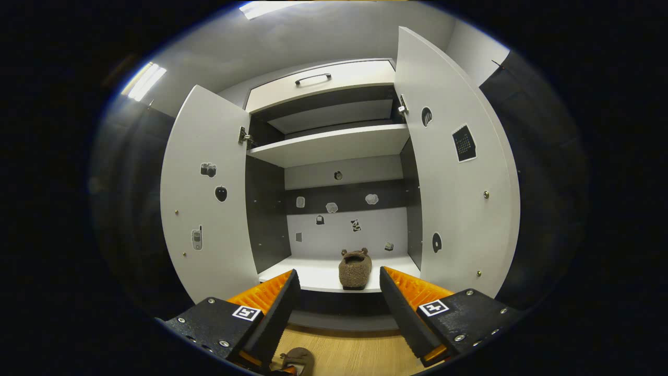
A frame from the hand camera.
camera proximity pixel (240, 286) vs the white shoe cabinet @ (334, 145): pixel (240, 286)
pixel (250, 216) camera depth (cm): 47.9
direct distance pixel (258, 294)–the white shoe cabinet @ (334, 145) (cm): 49.4
